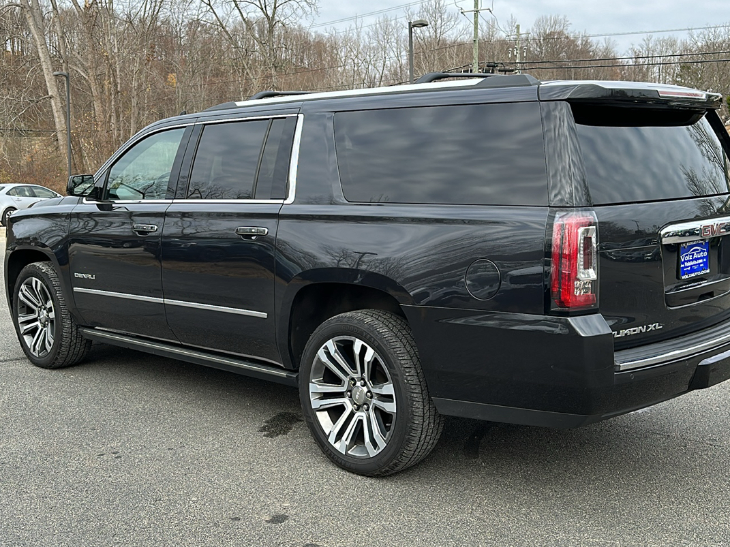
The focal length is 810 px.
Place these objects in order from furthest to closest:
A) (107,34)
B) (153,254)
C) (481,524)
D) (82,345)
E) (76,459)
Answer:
(107,34) > (82,345) > (153,254) > (76,459) > (481,524)

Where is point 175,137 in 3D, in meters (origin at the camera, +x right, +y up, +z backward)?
(-1.23, 0.88, -5.29)

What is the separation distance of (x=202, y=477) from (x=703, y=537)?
228 centimetres

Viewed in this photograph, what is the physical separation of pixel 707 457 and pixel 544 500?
111cm

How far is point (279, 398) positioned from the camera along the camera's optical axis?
540cm

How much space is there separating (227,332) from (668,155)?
254cm

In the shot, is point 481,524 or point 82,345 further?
point 82,345

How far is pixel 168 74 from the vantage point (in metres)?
61.1

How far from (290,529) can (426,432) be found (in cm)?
79

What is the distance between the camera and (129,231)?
5.26 meters

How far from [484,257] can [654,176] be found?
93cm

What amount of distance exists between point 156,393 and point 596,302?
10.7 feet

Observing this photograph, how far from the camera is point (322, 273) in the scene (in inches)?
161

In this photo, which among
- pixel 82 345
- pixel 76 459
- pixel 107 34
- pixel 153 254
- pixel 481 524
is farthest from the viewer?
pixel 107 34

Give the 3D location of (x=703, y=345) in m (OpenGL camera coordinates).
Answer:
(1.55, -0.33, -3.72)

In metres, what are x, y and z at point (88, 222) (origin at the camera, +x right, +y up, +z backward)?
(-1.91, 0.35, -5.62)

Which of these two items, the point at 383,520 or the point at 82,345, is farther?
the point at 82,345

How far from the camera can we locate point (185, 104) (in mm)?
62606

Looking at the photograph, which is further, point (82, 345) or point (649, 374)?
point (82, 345)

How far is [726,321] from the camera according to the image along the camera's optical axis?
13.2 feet

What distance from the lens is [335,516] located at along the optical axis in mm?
3543

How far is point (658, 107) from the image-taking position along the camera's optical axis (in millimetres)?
3840

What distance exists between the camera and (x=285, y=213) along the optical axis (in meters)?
4.36
